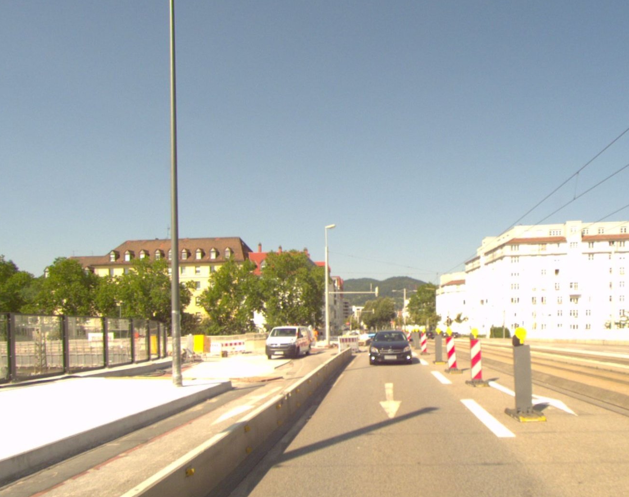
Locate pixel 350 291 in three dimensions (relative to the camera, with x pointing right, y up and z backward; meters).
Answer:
(3.72, -4.43, -44.26)

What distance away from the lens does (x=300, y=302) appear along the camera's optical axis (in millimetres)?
78414

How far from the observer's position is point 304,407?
8656mm

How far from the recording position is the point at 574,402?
7801 millimetres

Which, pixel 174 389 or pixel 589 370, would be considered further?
pixel 589 370

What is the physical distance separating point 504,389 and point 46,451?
928 centimetres

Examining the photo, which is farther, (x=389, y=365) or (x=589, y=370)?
(x=389, y=365)

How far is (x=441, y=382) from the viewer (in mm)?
11961

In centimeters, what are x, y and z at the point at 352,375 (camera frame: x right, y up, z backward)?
(133, -440, -1473)

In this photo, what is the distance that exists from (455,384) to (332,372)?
454 centimetres

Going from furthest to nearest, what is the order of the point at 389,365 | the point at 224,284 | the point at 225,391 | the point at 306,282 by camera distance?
1. the point at 224,284
2. the point at 306,282
3. the point at 389,365
4. the point at 225,391

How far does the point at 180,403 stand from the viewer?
31.2 feet

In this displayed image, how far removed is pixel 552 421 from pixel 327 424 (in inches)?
153

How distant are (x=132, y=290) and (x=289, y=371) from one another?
69.8 meters

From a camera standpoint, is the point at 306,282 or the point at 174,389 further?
the point at 306,282

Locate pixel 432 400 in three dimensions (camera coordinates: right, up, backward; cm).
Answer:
(263, -336, -911)

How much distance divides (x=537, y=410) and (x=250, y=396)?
24.0 ft

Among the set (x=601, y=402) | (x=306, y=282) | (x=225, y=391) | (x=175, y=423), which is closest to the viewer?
(x=601, y=402)

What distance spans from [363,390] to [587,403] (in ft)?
18.5

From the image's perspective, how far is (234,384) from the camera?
14495 mm

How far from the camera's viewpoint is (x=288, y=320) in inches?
2935

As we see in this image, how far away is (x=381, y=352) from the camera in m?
16.9

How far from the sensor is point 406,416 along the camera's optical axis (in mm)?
7573
